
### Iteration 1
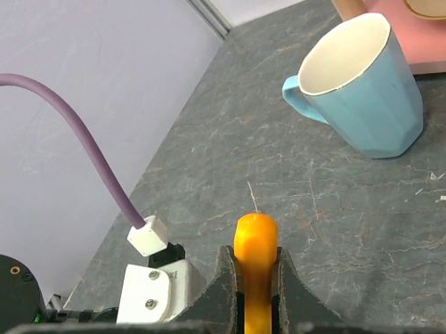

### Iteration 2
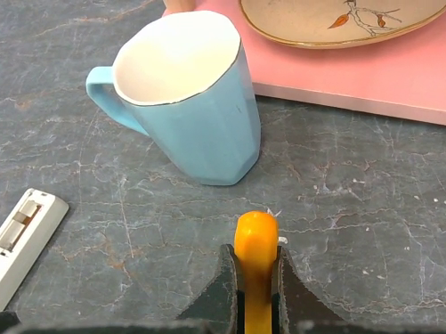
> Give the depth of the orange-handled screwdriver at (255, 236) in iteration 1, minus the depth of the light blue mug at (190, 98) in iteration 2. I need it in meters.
-0.072 m
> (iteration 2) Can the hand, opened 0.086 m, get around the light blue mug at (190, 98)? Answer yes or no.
No
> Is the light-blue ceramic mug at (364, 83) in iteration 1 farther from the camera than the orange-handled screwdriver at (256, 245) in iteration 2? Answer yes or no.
Yes
